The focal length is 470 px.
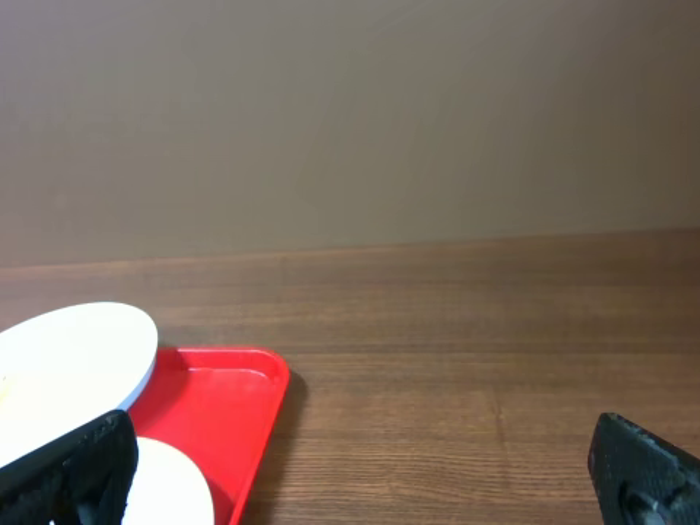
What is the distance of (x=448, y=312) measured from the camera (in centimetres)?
46.6

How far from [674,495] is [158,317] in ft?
1.684

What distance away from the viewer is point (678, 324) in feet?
1.341

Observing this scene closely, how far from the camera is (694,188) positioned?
561 millimetres

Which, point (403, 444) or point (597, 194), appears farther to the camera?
point (597, 194)

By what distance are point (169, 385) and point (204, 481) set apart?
5.14 inches

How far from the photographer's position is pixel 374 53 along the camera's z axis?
0.522 meters

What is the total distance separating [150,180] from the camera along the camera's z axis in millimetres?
611

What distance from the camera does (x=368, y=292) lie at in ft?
1.700

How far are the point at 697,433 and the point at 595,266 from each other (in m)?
0.245

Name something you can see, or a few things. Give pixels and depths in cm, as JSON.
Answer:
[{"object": "red tray", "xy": [235, 397], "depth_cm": 38.4}, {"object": "plate", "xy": [32, 387], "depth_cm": 40.9}]

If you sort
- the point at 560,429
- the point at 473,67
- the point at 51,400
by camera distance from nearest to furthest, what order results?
the point at 560,429
the point at 51,400
the point at 473,67

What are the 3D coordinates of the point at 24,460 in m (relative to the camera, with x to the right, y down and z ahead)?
(-0.049, 0.030, 0.071)

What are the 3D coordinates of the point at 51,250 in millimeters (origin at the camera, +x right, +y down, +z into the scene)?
(-417, -17, 670)

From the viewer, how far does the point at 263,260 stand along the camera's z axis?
620mm

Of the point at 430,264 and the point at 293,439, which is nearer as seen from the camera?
the point at 293,439

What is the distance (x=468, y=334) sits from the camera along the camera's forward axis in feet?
1.411

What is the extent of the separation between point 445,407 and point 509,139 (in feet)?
1.132
